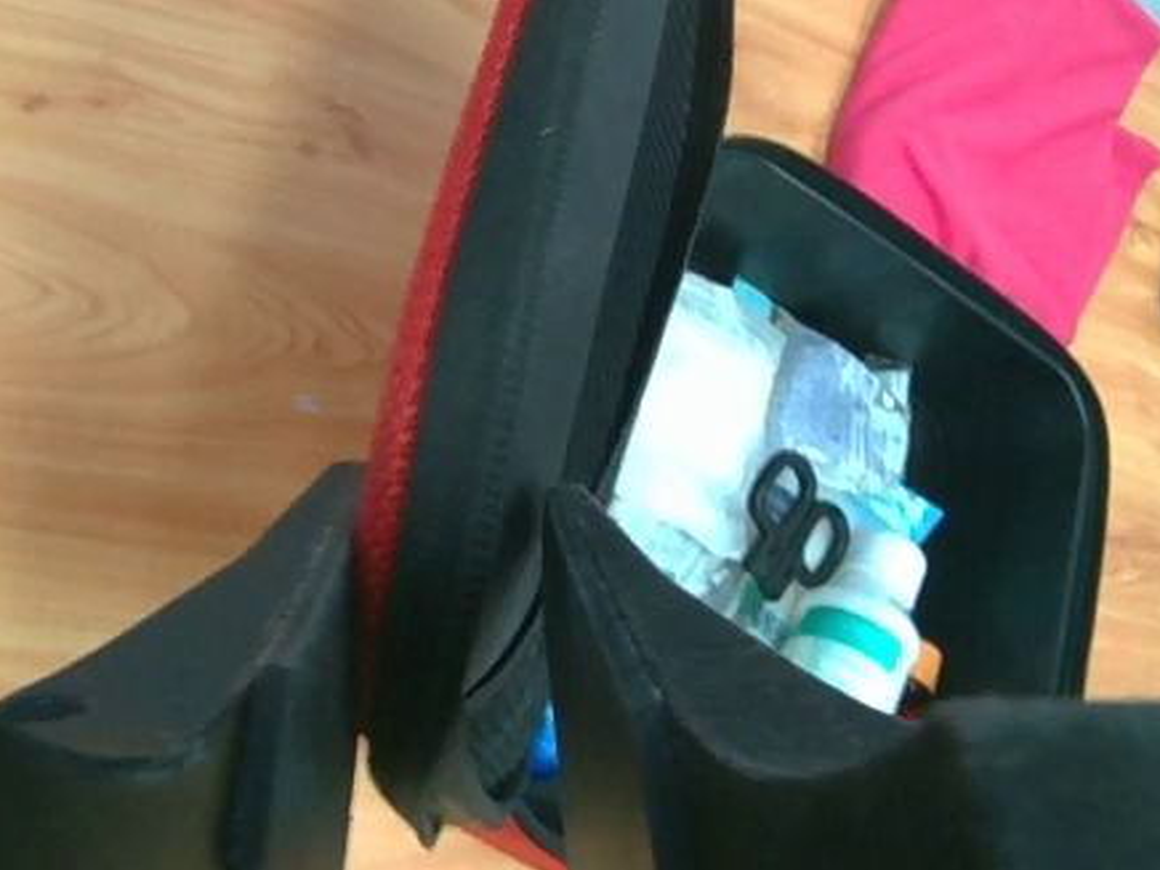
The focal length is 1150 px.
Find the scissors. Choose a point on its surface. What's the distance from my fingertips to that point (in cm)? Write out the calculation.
Where the fingertips would meet: at (453, 493), depth ≈ 14.9 cm
Scissors: at (788, 509), depth ≈ 43.3 cm
Forward = object depth - fingertip depth = 43.3 - 14.9 = 28.4 cm
Right of the fingertips ≈ 12.5 cm
Down from the fingertips ≈ 4.2 cm
Distance = √(forward² + right² + down²) = √(28.4² + 12.5² + 4.2²) = 31.3 cm
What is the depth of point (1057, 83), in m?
0.58
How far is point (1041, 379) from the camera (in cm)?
45.7
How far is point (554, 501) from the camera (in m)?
0.13
